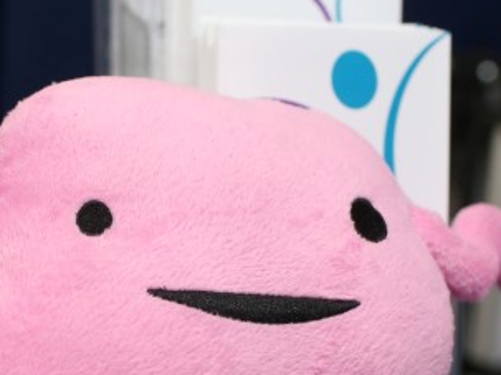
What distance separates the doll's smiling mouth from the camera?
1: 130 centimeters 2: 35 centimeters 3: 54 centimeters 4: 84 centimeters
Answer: 3
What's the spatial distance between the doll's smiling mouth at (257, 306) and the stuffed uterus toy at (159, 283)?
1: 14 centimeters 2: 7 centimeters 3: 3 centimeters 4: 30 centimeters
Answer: 3
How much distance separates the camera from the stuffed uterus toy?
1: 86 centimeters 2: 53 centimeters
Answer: 2
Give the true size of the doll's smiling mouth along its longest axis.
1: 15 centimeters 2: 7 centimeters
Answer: 2
